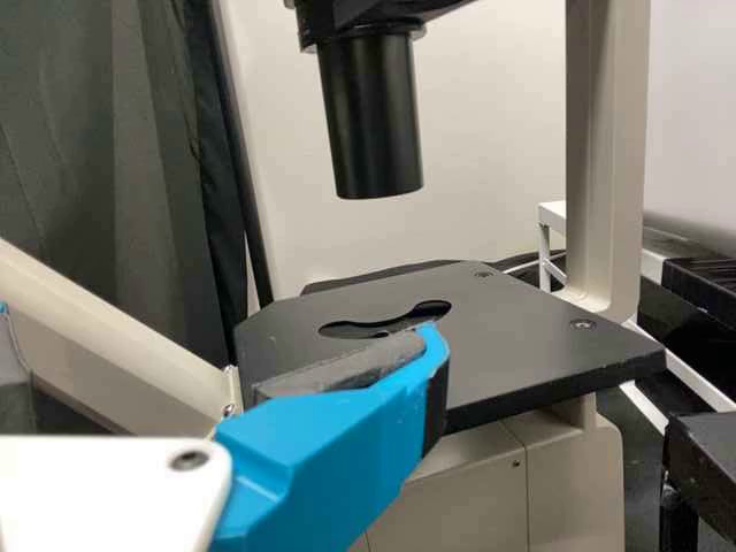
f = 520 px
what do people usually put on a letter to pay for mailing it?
a postage stamp
Find the distance between the dark tube at <370, 128> and the camera. Round it.
Approximately 24 cm
distance the spot at <412, 317> and the spot at <490, 445>
Round it.
Approximately 8 cm
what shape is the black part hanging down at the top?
it's shaped like a cylinder.
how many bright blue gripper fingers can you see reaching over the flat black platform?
there's one blue finger.
If I'm looking through this camera, how far away is the spot at <490, 445>? Round it.
Approximately 27 cm
quick check: the spot at <306, 229> or the spot at <596, 81> closer to cam?
The spot at <596, 81>
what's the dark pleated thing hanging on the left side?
a dark curtain
